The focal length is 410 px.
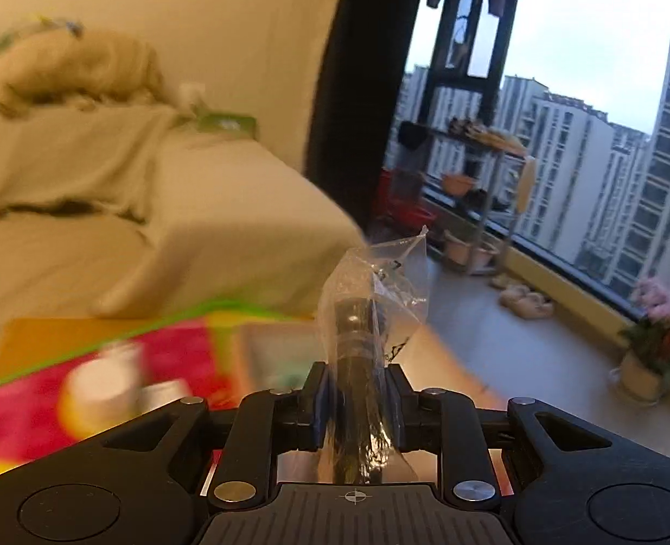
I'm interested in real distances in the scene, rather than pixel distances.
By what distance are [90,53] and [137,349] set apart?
820 millimetres

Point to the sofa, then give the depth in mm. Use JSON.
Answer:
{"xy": [223, 221], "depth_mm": 454}

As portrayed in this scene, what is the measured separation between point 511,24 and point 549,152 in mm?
950

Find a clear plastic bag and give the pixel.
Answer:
[361,330]

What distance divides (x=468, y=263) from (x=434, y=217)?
62.5 cm

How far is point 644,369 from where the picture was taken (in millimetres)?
1273

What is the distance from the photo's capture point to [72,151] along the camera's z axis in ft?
2.656

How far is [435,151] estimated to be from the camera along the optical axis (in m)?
2.780

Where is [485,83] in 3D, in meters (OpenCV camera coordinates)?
(1.012, -1.295, 2.430)

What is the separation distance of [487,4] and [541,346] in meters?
1.969

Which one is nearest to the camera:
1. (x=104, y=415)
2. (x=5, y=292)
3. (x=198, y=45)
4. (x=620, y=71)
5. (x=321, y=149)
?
(x=104, y=415)

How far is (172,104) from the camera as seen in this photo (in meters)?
1.079

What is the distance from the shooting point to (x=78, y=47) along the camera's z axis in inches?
28.07

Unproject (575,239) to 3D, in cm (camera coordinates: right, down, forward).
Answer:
(143.1, -19.8, 211.7)

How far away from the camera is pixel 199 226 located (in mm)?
440

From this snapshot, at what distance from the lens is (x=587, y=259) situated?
2.055 m

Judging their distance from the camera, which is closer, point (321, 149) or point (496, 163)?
point (321, 149)

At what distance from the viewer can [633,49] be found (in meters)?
1.547

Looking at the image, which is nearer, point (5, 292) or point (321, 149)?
point (5, 292)
